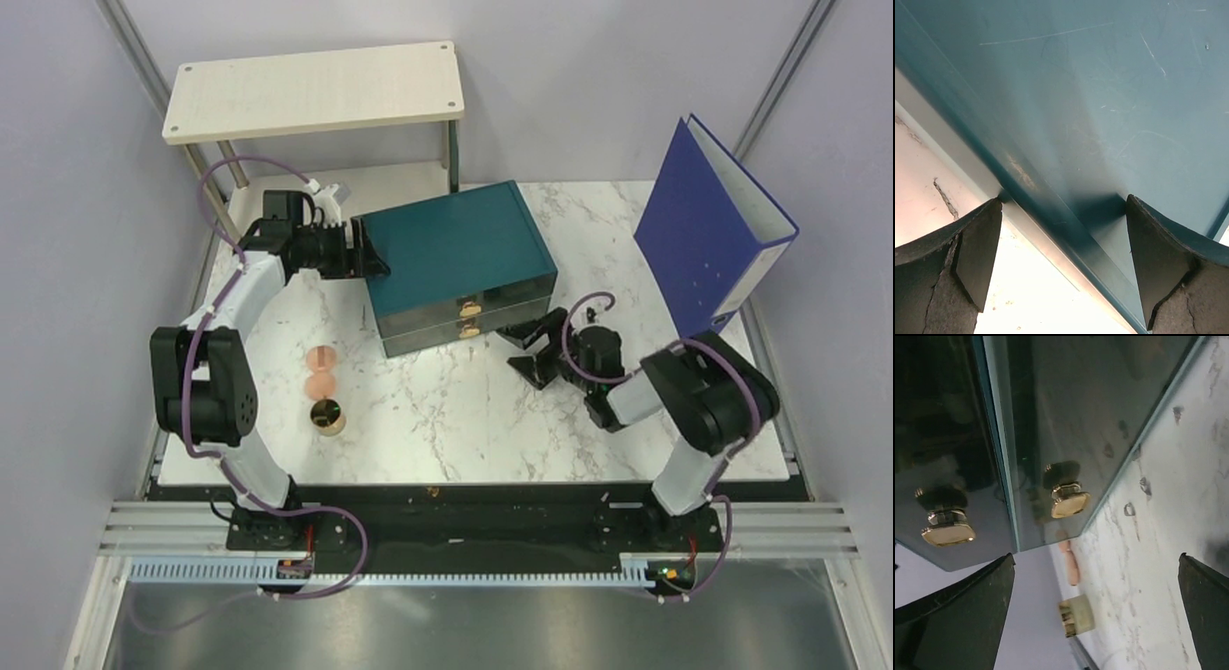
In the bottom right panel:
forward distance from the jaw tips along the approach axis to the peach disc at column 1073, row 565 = 171 mm
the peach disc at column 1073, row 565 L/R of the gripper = left
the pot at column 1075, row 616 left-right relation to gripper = left
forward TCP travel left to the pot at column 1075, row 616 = 97 mm
